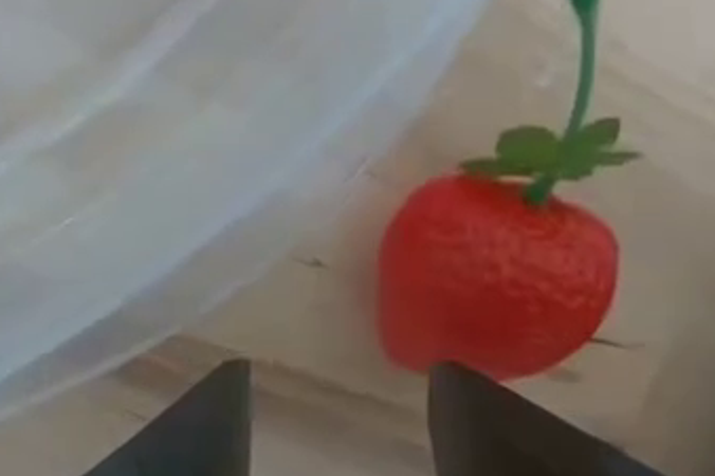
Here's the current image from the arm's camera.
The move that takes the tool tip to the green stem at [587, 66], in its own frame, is 0.051 m to the right, 0.044 m up and 0.047 m forward.
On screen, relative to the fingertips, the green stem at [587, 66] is higher.
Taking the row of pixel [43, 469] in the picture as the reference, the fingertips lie above it.
